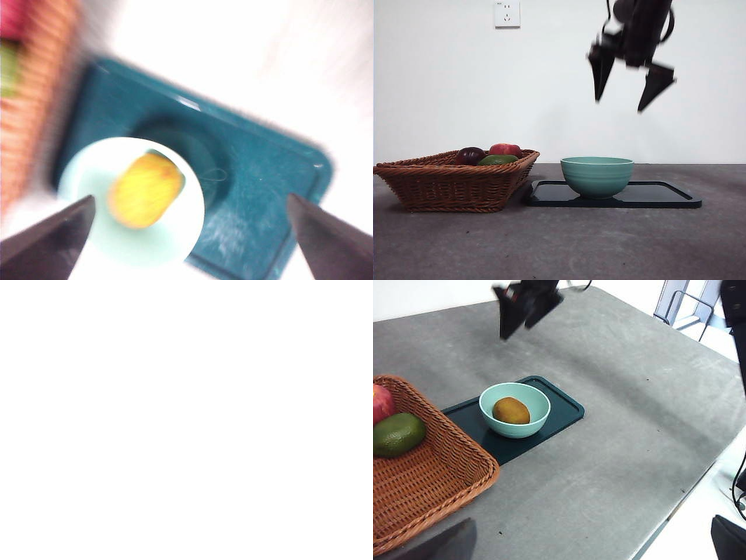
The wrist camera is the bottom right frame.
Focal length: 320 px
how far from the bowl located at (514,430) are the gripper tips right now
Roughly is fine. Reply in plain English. About 44 centimetres straight-line.
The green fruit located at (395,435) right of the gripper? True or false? False
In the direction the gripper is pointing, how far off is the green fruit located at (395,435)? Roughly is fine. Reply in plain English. 33 centimetres from the fingertips.
